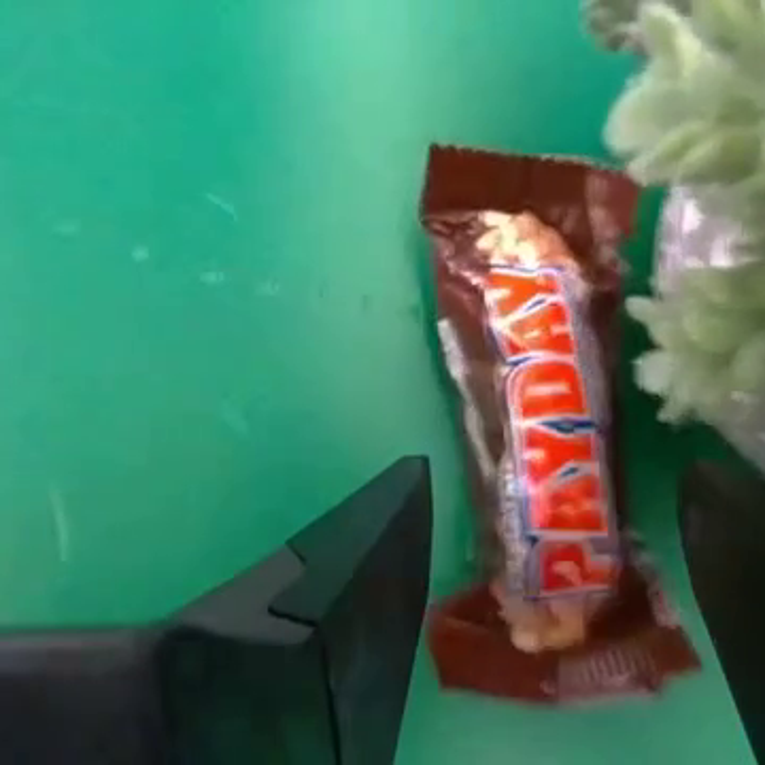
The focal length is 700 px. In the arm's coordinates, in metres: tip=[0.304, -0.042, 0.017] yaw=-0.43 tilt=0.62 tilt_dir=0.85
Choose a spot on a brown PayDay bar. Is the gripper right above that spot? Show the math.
Brown PayDay bar: pixel (542, 426)
Where the gripper would land: (547, 500)
Gap right in the picture ≈ 0.000 m
Gap up in the picture ≈ 0.012 m
Picture right, in the arm's axes = (cos(yaw), sin(yaw)) = (cos(-0.43), sin(-0.43)) = (0.909, -0.417)
Picture up, in the arm's axes = (-sin(yaw), cos(yaw)) = (0.417, 0.909)
Move = gap right × picture right + gap up × picture up = 0.000 × (0.909, -0.417) + 0.012 × (0.417, 0.909) = (0.005, 0.011) m
Goal = tip + move = (0.304, -0.042) + (0.005, 0.011) = (0.309, -0.031) m
Length of the move = √(0.005² + 0.011²) = 0.012 m
Lined up (within 0.02 m)? 0.012 < 0.02, so yes
